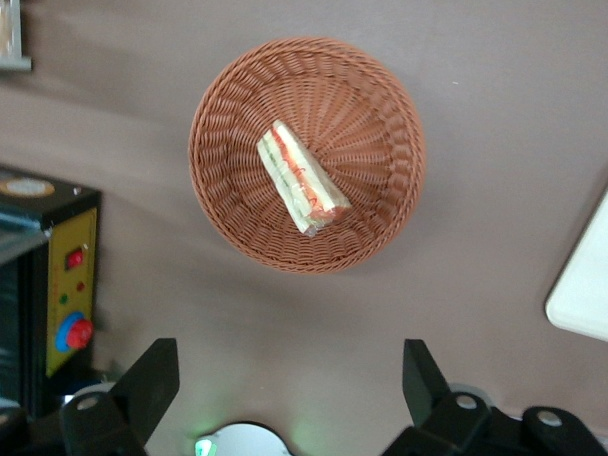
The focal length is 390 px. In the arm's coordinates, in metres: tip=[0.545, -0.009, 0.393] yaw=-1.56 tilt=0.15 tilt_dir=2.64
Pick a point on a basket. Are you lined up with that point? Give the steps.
Basket: pixel (347, 108)
Spot straight below the gripper: (327, 196)
Error right in the image ≈ 0.022 m
Error up in the image ≈ 0.092 m
Image right, in the arm's axes = (cos(yaw), sin(yaw)) = (cos(-1.56), sin(-1.56)) = (0.011, -1.000)
Image up, in the arm's axes = (-sin(yaw), cos(yaw)) = (1.000, 0.011)
Move = error right * image right + error up * image up = 0.022 * (0.011, -1.000) + 0.092 * (1.000, 0.011) = (0.092, -0.021) m
Goal = tip + move = (0.545, -0.009) + (0.092, -0.021) = (0.637, -0.030) m
Length of the move = sqrt(0.092^2 + (-0.021)^2) = 0.094 m
Lined up (within 0.02 m)? 0.094 >= 0.02, so no
